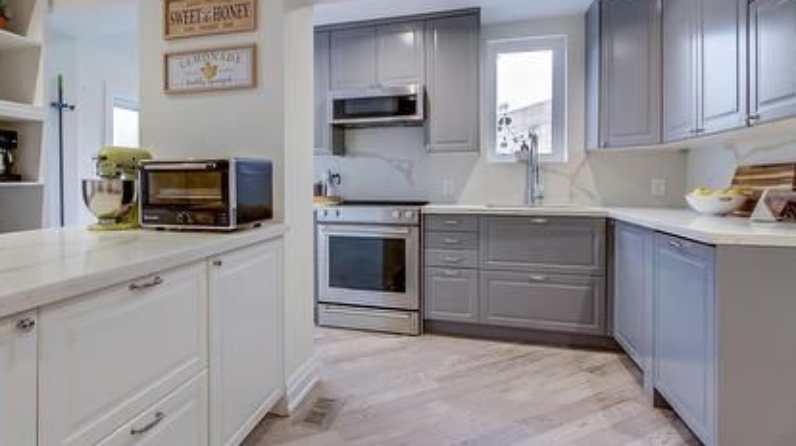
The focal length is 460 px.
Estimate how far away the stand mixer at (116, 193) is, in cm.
190.9
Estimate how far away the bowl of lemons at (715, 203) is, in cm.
232.6
